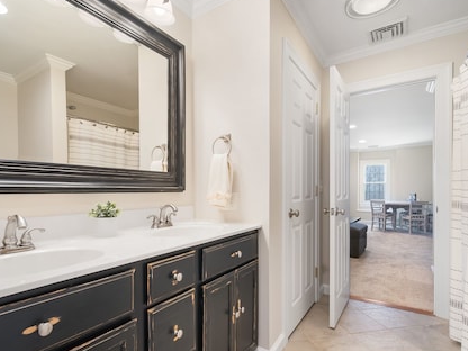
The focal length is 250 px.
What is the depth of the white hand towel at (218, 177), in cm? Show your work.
Opposite edges: (221, 153), (219, 207)
Actual span ≈ 35.0 cm
Span in the image = √((221 - 219)² + (207 - 153)²) = 54 px
Distance from the camera = focal length × actual span / span in the image = 250 × 35.0 / 54 = 162.0 cm
